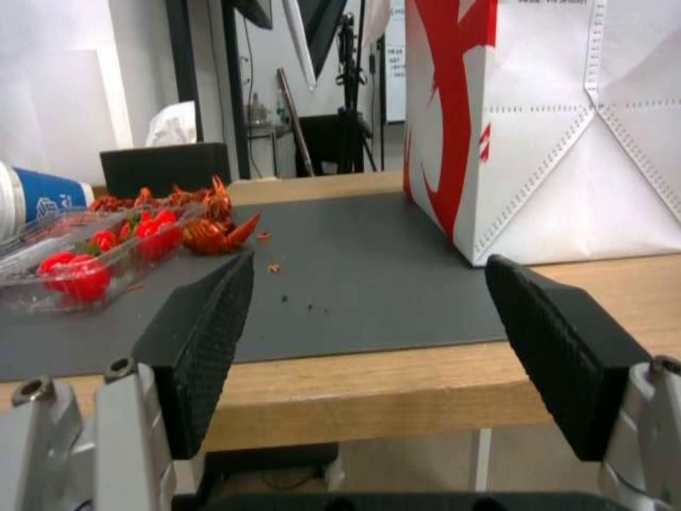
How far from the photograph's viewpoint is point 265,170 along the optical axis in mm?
1932

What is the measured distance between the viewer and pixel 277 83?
2.714 m

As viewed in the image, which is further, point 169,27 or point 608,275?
point 169,27

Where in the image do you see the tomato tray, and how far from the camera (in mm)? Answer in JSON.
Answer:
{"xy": [92, 260], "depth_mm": 272}

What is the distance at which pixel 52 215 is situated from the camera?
0.464 m

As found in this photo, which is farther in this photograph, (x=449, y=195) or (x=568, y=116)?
(x=449, y=195)

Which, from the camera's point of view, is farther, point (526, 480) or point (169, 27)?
point (526, 480)

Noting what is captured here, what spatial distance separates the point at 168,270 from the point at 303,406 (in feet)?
0.758

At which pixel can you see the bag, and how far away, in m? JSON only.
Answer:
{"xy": [560, 128], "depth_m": 0.265}

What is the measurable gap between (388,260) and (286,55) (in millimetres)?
2667

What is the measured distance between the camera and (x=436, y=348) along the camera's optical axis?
20.1 centimetres

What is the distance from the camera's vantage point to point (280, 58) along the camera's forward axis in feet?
8.774

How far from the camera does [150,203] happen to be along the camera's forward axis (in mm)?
495

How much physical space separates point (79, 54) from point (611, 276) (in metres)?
0.928

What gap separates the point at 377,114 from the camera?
253.9 cm

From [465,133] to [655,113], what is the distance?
0.458 ft

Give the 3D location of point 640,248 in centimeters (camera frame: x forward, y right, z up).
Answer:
(28.2, 24.6, 0.4)

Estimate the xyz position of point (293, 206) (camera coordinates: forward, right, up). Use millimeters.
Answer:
(552, -78, 59)

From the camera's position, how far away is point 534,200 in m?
0.276
